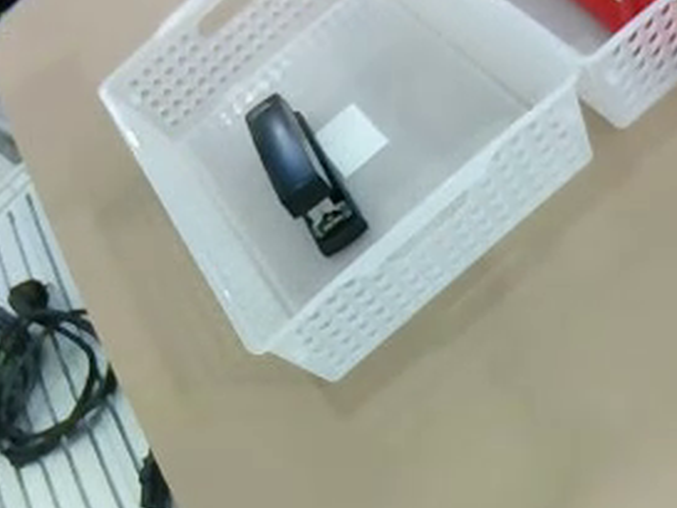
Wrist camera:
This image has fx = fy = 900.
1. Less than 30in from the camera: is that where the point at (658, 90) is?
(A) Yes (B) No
A
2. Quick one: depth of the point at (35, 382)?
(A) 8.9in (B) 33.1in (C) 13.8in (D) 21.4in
B
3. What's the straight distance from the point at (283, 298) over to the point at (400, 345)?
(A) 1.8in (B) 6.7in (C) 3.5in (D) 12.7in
C
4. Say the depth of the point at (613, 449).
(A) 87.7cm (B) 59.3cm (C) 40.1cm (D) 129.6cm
C
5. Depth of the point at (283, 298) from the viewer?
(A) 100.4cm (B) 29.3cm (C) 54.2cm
C
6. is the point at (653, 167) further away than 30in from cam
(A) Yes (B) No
B
